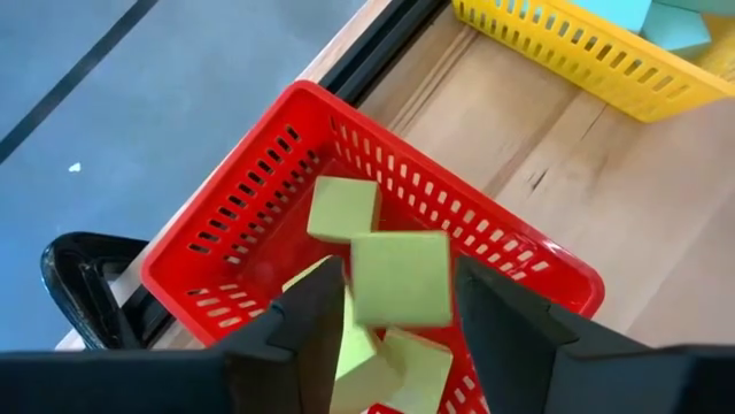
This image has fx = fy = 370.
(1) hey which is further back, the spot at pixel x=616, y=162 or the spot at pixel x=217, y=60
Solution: the spot at pixel x=217, y=60
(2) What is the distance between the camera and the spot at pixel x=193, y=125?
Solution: 1250mm
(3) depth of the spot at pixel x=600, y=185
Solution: 194mm
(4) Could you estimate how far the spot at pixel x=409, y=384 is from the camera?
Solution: 156mm
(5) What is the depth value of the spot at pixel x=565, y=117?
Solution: 205mm
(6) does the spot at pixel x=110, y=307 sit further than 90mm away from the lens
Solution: yes
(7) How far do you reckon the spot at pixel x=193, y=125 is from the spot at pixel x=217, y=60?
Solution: 251mm
